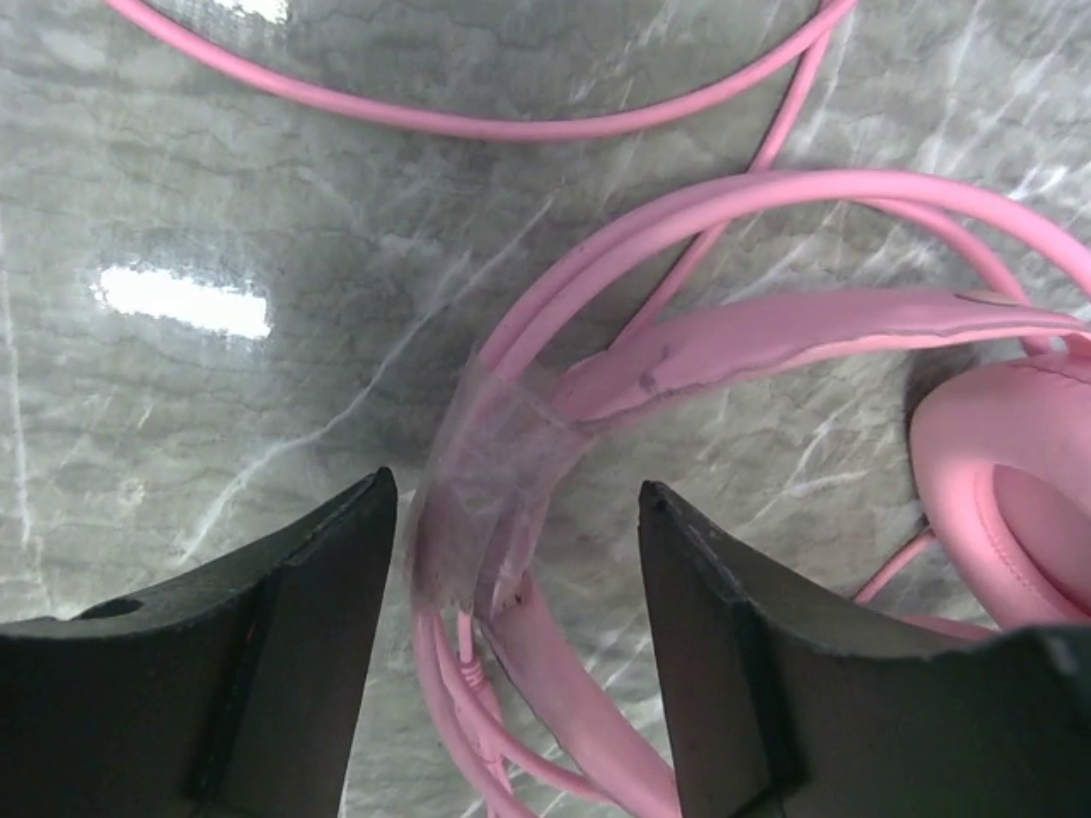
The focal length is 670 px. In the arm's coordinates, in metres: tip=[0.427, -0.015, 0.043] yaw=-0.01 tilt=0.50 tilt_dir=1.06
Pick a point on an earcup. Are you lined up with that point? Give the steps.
Earcup: pixel (1001, 435)
Going straight down, the gripper lands at: (516, 492)
Error right in the image ≈ 0.120 m
Error up in the image ≈ 0.005 m
Image right, in the arm's axes = (cos(yaw), sin(yaw)) = (cos(-0.01), sin(-0.01)) = (1.000, -0.010)
Image up, in the arm's axes = (-sin(yaw), cos(yaw)) = (0.010, 1.000)
Move = error right × image right + error up × image up = 0.120 × (1.000, -0.010) + 0.005 × (0.010, 1.000) = (0.120, 0.004) m
Goal = tip + move = (0.427, -0.015) + (0.120, 0.004) = (0.547, -0.011) m
Length of the move = √(0.120² + 0.004²) = 0.120 m
Lined up (within 0.02 m)? 0.120 ≥ 0.02, so no
